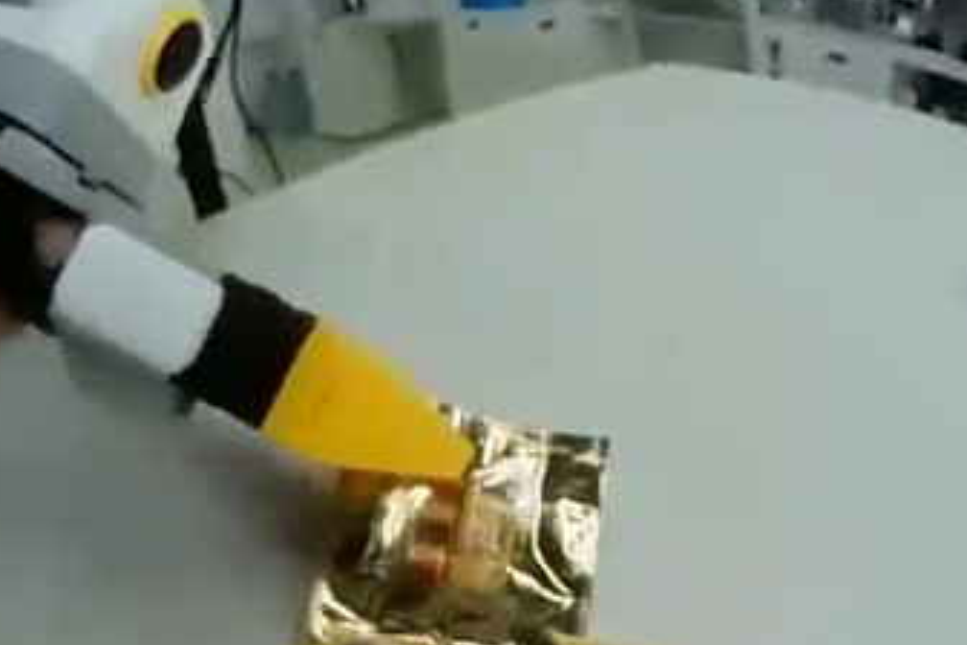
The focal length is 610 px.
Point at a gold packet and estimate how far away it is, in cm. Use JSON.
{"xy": [456, 574], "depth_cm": 13.2}
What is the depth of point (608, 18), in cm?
189.4
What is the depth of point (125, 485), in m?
0.185
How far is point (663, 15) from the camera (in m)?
1.481
